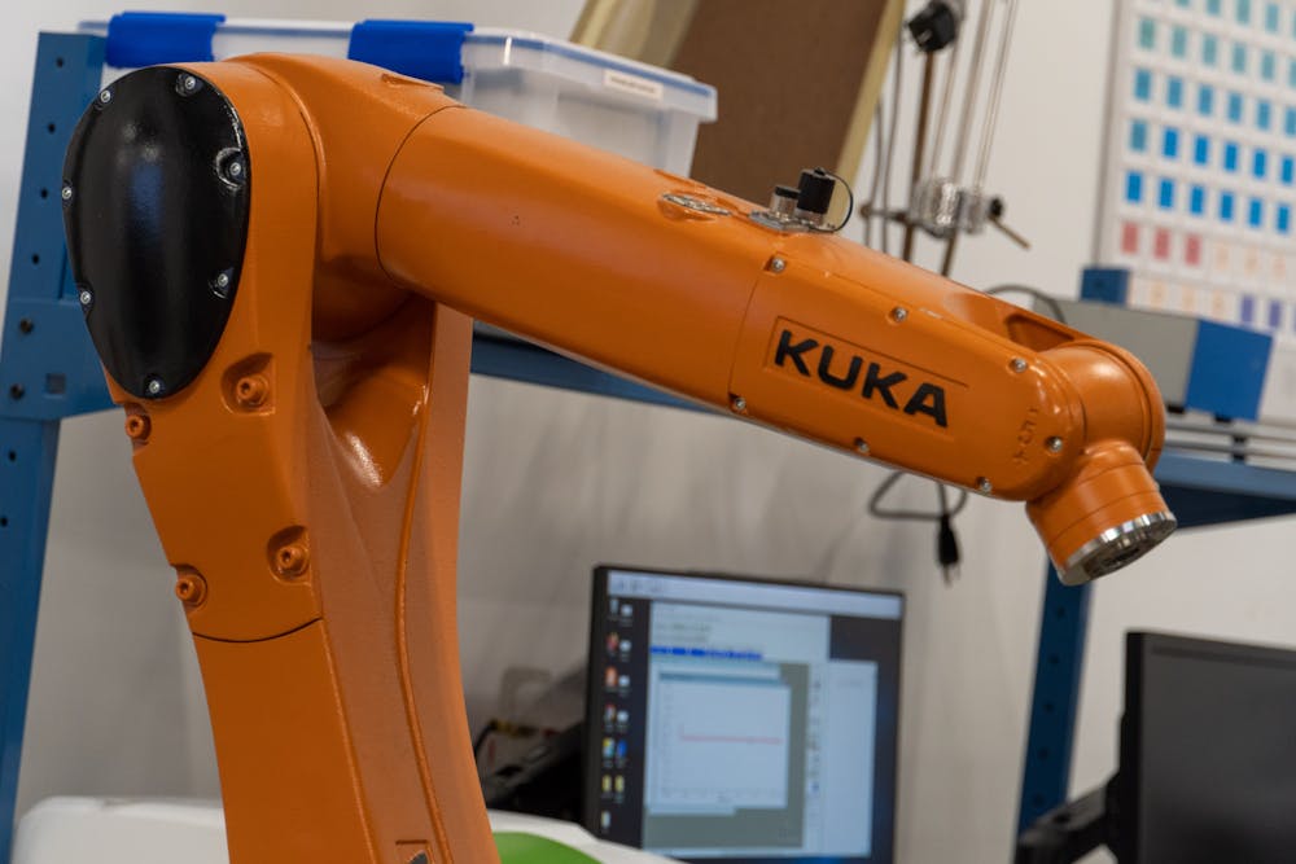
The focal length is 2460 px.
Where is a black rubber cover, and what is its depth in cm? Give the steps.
Location: (156, 224)
Edges: (153, 398), (161, 66)
Size in the image = sqrt((161 - 153)**2 + (398 - 66)**2) = 332 px
Real size ~ 16.5 cm
Distance = focal length * real size / size in the image = 2460 * 16.5 / 332 = 122.3 cm
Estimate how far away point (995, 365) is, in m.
1.132
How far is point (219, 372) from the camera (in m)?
1.222
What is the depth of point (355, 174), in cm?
122.9
